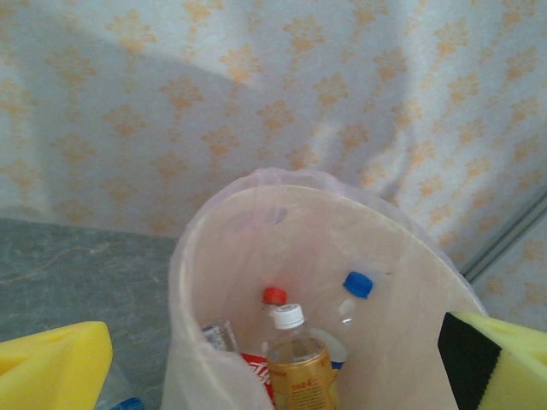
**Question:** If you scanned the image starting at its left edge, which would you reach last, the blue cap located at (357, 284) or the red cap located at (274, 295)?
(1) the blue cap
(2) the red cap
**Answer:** 1

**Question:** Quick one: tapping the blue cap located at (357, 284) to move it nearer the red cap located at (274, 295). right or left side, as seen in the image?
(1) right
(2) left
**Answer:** 1

